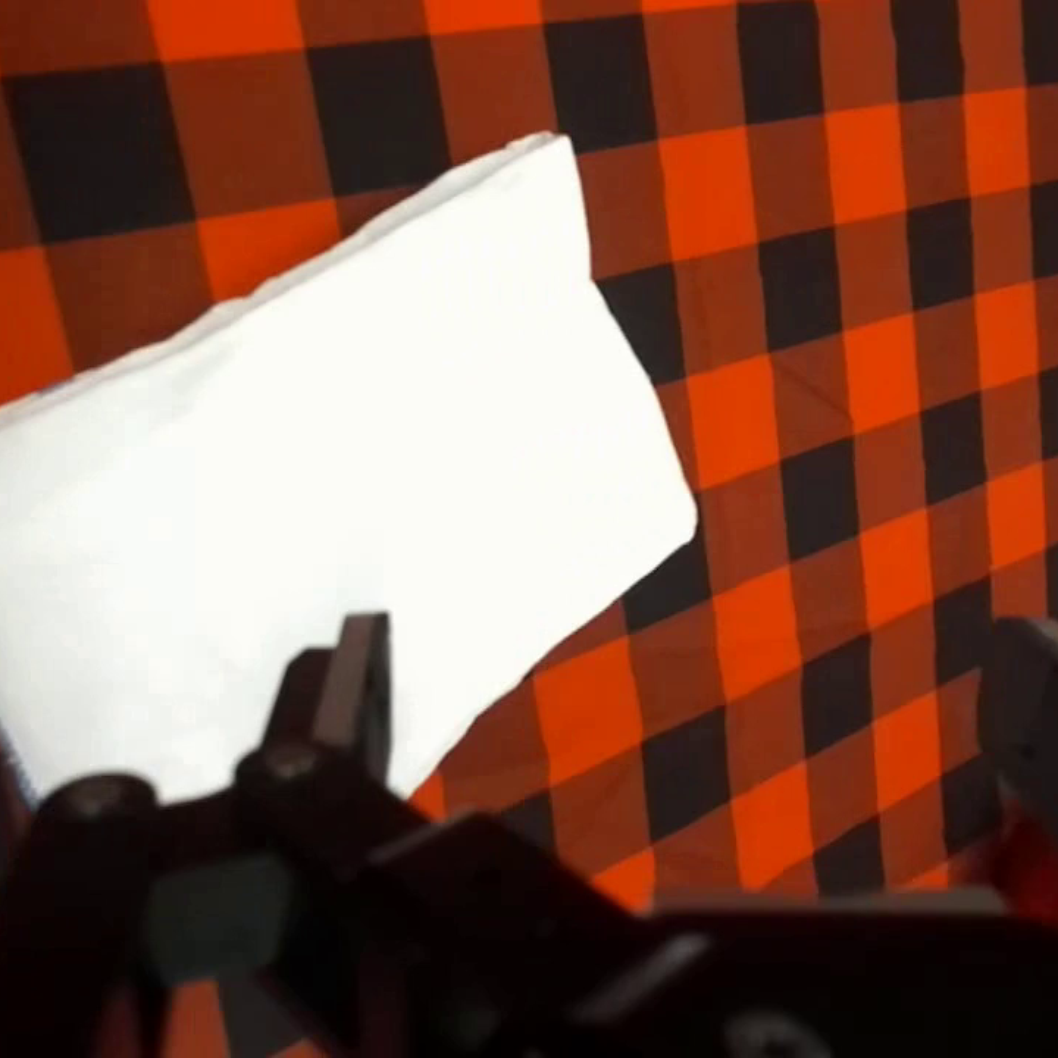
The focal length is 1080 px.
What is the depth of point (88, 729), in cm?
27.7
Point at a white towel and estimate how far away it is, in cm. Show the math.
Pixel: (382, 445)
Opposite edges: (213, 307), (440, 757)
Span in the image = √((440 - 213)² + (757 - 307)²) = 504 px
Physical span ≈ 14.9 cm
Depth = focal length × physical span / span in the image = 1080 × 14.9 / 504 = 31.9 cm
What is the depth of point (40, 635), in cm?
27.0
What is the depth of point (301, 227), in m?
0.300
